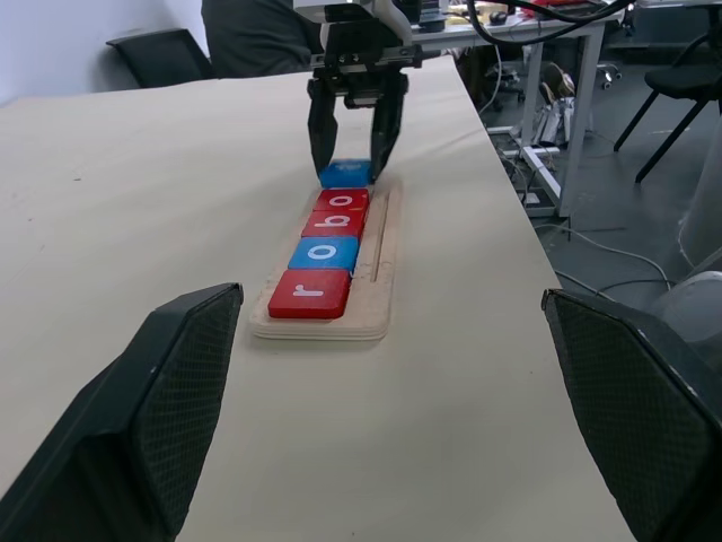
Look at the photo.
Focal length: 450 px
depth margin the spot at <424, 194> over the spot at <580, 425>: 214 mm
camera-nearest of the spot at <335, 355> and the spot at <334, 235>: the spot at <335, 355>
distance from camera to the spot at <516, 242>: 247 mm
